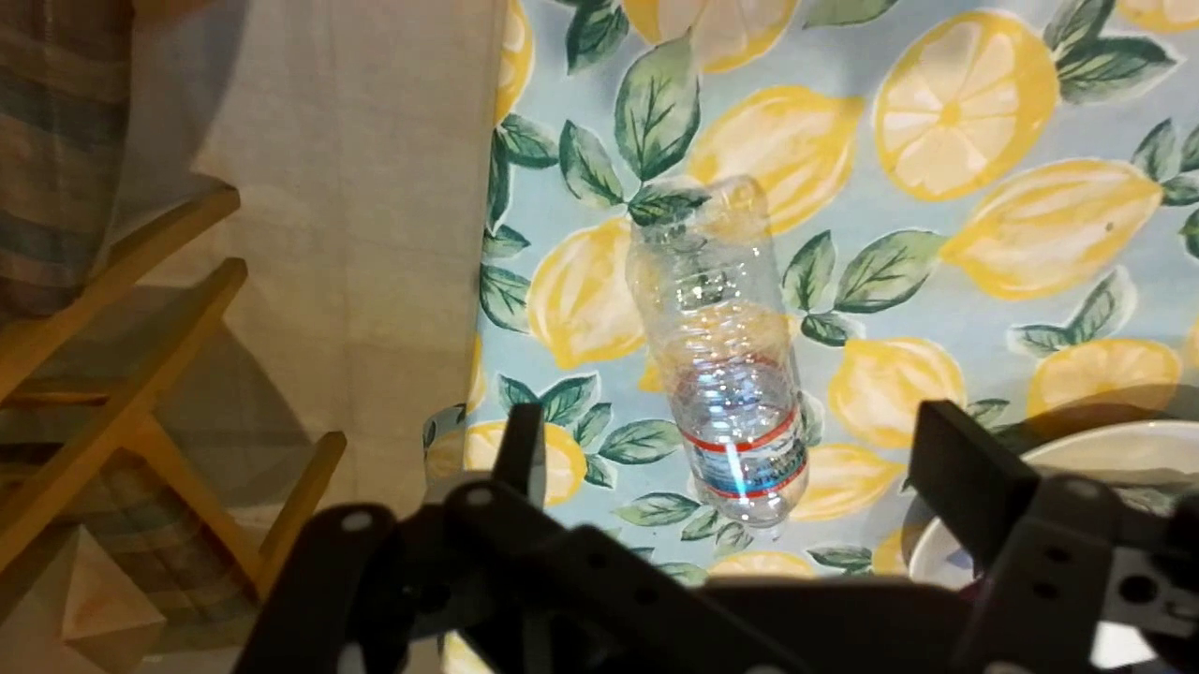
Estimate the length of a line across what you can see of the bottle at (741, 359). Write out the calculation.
Real span ≈ 6.9 cm
Edges: (659, 375), (790, 350)
Apparent span = √((790 − 659)² + (375 − 350)²) = 133 px
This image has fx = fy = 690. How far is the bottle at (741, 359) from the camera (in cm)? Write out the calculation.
Distance from the camera = focal length × real span / apparent span = 690 × 6.9 / 133 = 35.8 cm
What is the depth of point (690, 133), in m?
0.301
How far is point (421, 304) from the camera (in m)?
1.265
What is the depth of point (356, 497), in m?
1.554
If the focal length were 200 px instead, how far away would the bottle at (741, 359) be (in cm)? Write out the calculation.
Distance from the camera = focal length × real span / apparent span = 200 × 6.9 / 133 = 10.4 cm
